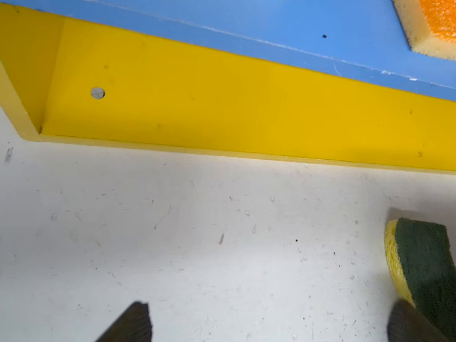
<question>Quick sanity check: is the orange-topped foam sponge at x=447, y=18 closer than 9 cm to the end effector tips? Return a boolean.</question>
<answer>False</answer>
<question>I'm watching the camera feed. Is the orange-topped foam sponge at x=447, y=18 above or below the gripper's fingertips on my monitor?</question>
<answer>Above</answer>
